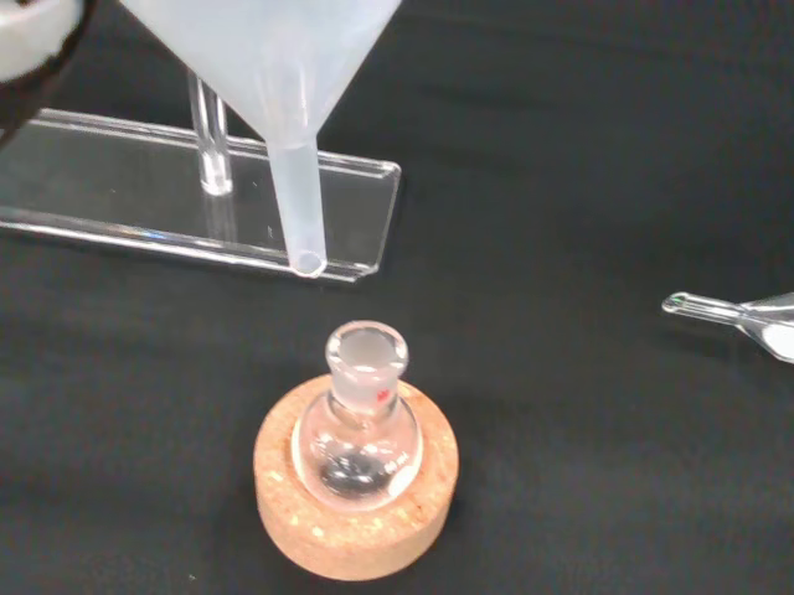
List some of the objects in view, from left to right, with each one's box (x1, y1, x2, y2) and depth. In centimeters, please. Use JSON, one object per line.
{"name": "clear acrylic stand", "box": [0, 73, 401, 283], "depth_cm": 43.0}
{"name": "glass round-bottom flask", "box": [292, 321, 423, 512], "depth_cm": 27.0}
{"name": "clear glass funnel", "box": [662, 293, 794, 363], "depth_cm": 38.5}

